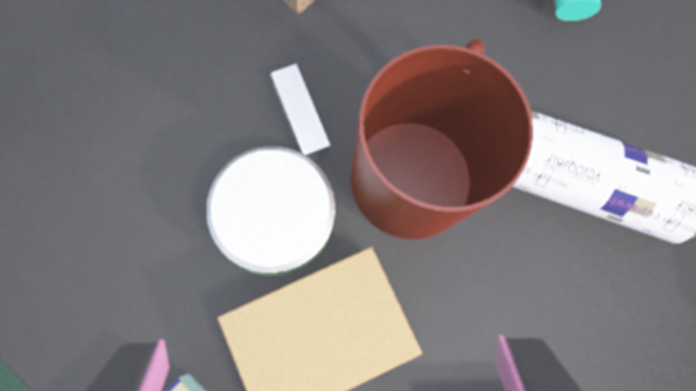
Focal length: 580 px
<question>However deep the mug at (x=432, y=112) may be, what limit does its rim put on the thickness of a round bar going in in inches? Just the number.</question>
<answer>3.5</answer>
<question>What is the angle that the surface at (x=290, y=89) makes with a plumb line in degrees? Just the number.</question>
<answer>89</answer>
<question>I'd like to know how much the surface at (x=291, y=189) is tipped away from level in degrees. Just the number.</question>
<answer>0</answer>
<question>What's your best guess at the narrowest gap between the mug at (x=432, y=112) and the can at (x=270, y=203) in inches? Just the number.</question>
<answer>0.6</answer>
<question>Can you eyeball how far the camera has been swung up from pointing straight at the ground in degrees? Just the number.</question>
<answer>13</answer>
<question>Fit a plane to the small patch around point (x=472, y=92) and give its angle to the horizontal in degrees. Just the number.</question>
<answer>89</answer>
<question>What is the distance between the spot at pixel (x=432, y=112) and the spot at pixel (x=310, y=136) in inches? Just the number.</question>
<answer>3.4</answer>
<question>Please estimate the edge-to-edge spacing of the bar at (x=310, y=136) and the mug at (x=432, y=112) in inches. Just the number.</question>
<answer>0.7</answer>
